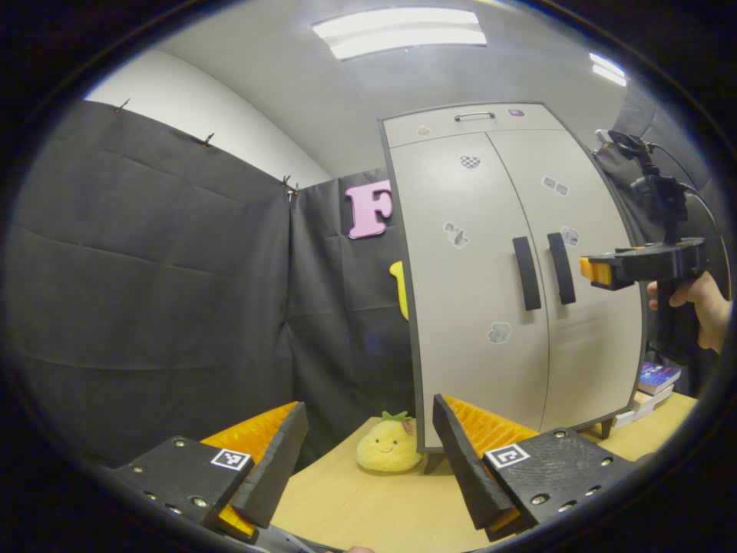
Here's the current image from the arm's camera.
Comparing how far pixel column 275, row 285 and pixel column 491, row 145 are from the camera, the farther is pixel column 275, row 285.
The camera sees pixel column 325, row 312 at a depth of forty-three inches.
Pixel column 185, row 284 lies at roughly twenty-seven inches from the camera.
From the lens, pixel column 272, row 302 is about forty-one inches away.
The vector from pixel column 325, row 312 to pixel column 275, row 285 has a length of eleven inches.
